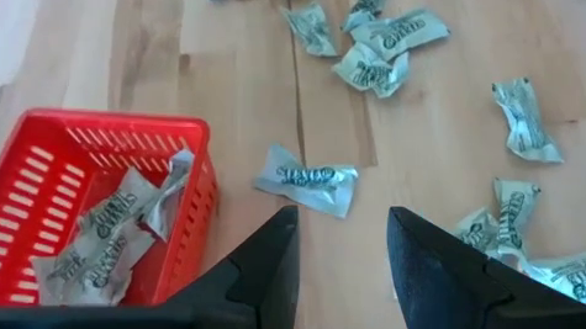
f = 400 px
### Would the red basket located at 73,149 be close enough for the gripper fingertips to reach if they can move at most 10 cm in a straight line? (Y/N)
N.

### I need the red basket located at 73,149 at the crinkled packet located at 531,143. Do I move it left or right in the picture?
Right.

